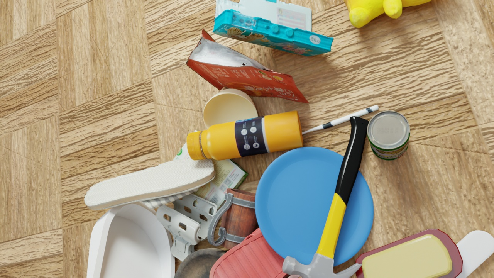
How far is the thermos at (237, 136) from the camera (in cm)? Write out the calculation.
Edge pixels: (186, 147), (301, 128)
Physical size parallel to the image plane ≈ 23.9 cm
Apparent size = √((301 − 186)² + (147 − 128)²) = 117 px
Focal length ≈ 350 px
Distance = focal length × physical size / apparent size = 350 × 23.9 / 117 = 71.5 cm
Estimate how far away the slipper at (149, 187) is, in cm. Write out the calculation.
Edge pixels: (83, 198), (214, 168)
Physical size parallel to the image plane ≈ 28.2 cm
Apparent size = √((214 − 83)² + (198 − 168)²) = 134 px
Distance = focal length × physical size / apparent size = 350 × 28.2 / 134 = 73.7 cm
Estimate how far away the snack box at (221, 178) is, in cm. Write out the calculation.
Edge pixels: (182, 146), (238, 187)
Physical size parallel to the image plane ≈ 15.8 cm
Apparent size = √((238 − 182)² + (187 − 146)²) = 69 px
Distance = focal length × physical size / apparent size = 350 × 15.8 / 69 = 80.1 cm
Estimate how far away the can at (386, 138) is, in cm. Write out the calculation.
Edge pixels: (388, 111), (388, 160)
Physical size parallel to the image plane ≈ 8.7 cm
Apparent size = 160 − 111 = 49 px
Distance = focal length × physical size / apparent size = 350 × 8.7 / 49 = 62.1 cm
